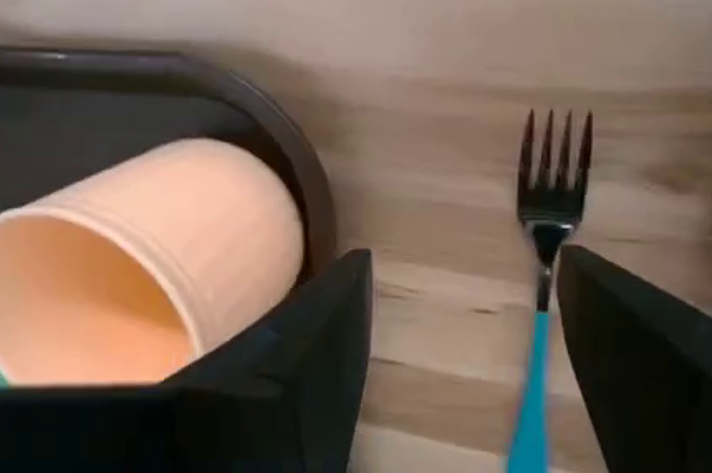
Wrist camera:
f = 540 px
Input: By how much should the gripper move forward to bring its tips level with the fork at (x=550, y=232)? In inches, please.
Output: 3.8 inches or so.
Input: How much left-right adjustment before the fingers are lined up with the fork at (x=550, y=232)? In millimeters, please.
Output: From here, 43 millimeters right.
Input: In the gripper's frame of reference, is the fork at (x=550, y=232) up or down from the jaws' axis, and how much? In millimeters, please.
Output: Move the gripper 41 millimeters down.
